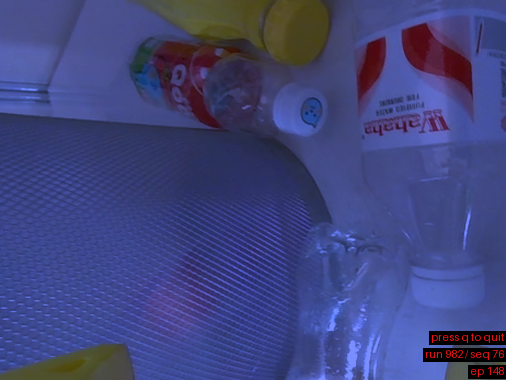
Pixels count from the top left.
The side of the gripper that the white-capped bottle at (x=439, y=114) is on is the right.
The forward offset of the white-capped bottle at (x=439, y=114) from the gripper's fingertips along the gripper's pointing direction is 0.093 m.
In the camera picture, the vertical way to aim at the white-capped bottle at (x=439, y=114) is up.
